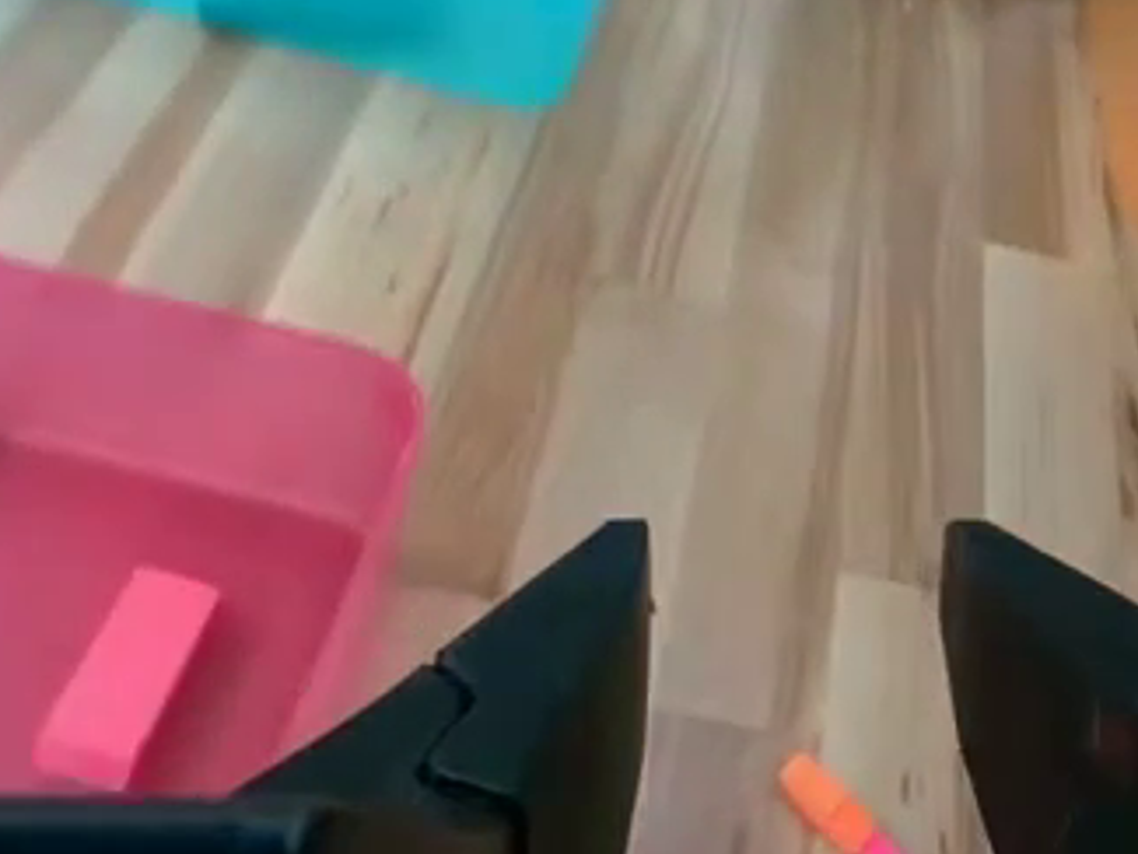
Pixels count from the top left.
A straight line from the pink eraser seen at (110, 708) to the orange eraser seen at (817, 792) would be 165 mm long.
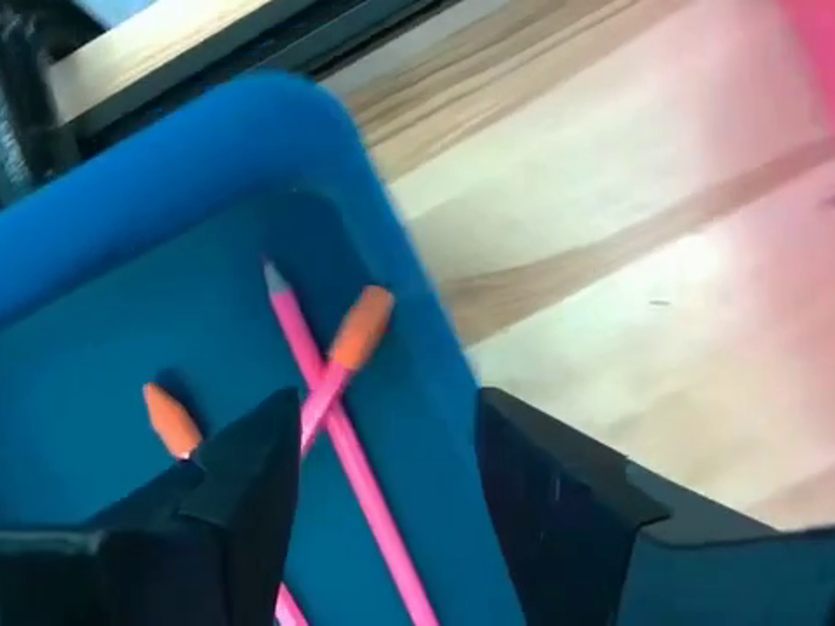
A straight line from the pink pen seen at (282, 298) to the orange eraser seen at (364, 324) would be 27 mm long.
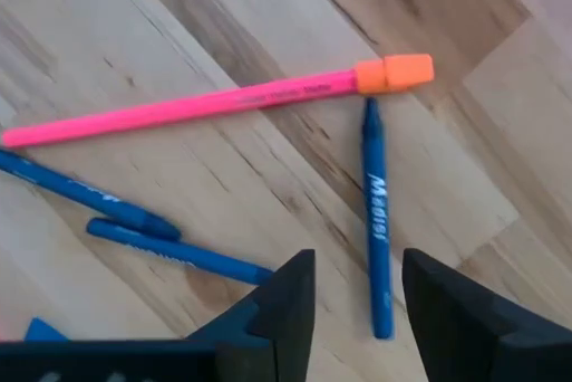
A straight line from the orange eraser seen at (390, 74) to the blue crayon seen at (123, 211) would be 117 mm long.
